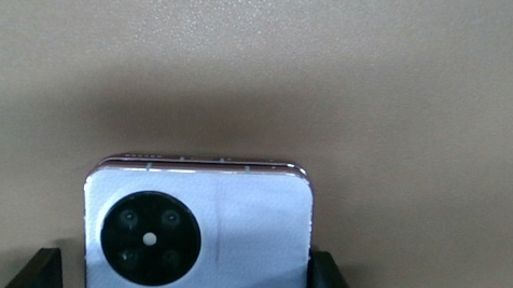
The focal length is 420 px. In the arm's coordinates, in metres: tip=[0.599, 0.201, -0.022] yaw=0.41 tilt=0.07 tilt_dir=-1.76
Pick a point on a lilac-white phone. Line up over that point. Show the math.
Lilac-white phone: at (196, 255)
Spot straight below the gripper: (186, 259)
Offset right in the image ~ 0.006 m
Offset up in the image ~ 0.017 m
Image right, in the arm's axes = (cos(yaw), sin(yaw)) = (cos(0.41), sin(0.41)) = (0.917, 0.399)
Image up, in the arm's axes = (-sin(yaw), cos(yaw)) = (-0.399, 0.917)
Move = offset right * image right + offset up * image up = 0.006 * (0.917, 0.399) + 0.017 * (-0.399, 0.917) = (-0.001, 0.018) m
Goal = tip + move = (0.599, 0.201) + (-0.001, 0.018) = (0.598, 0.219) m
Length of the move = sqrt((-0.001)**2 + 0.018**2) = 0.018 m
Lined up before moving (within 0.02 m)? 0.018 < 0.02, so yes
